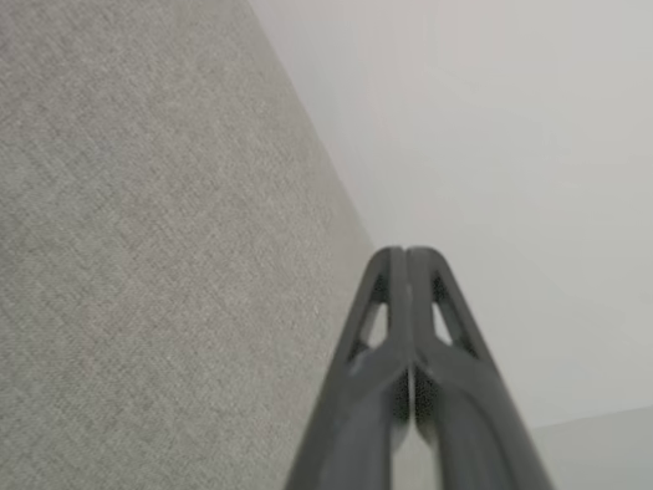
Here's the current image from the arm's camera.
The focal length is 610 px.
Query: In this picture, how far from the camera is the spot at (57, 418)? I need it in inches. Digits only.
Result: 7.8
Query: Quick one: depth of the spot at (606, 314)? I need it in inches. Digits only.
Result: 29.2
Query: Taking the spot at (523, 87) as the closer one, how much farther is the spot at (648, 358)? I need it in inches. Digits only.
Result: 7.6
